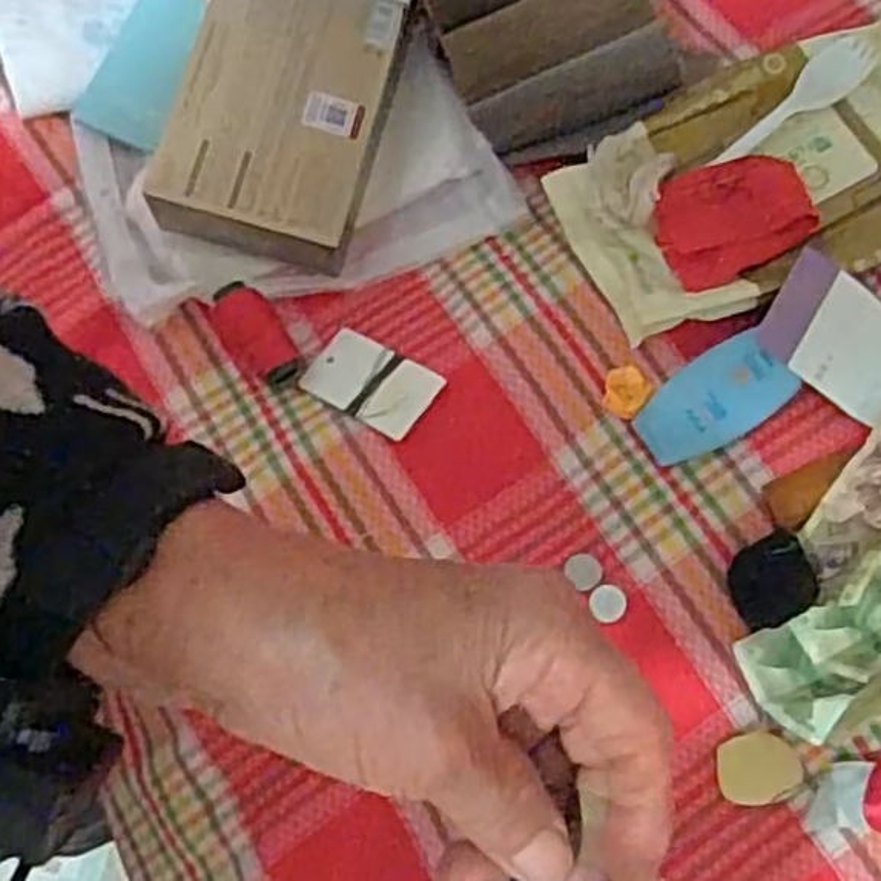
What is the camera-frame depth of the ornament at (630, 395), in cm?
50.4
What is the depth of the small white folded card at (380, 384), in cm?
51.8
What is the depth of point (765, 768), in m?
0.449
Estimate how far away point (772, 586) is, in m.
0.461
